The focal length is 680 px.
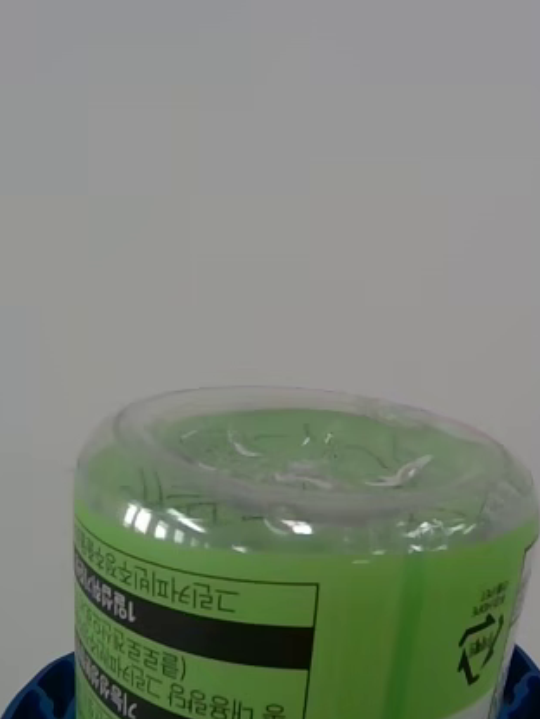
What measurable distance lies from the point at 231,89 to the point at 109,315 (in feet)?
0.273

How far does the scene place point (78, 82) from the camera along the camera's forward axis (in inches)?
8.91

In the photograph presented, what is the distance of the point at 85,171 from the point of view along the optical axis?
227 millimetres

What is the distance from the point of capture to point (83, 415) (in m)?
0.230

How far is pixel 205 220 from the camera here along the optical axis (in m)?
0.229

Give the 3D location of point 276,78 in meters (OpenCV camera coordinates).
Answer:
(0.002, -0.090, 0.227)

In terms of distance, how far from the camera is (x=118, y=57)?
22.6cm

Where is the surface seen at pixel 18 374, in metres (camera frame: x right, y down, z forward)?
(-0.084, 0.005, 0.228)

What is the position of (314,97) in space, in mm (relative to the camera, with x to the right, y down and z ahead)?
(14, -84, 227)

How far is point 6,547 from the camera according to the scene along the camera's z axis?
0.231 m

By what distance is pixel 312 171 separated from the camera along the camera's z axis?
0.229 metres

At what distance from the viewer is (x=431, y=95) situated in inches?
8.99

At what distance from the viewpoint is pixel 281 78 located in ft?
0.746

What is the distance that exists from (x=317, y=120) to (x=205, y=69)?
39mm

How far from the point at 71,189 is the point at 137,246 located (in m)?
0.028
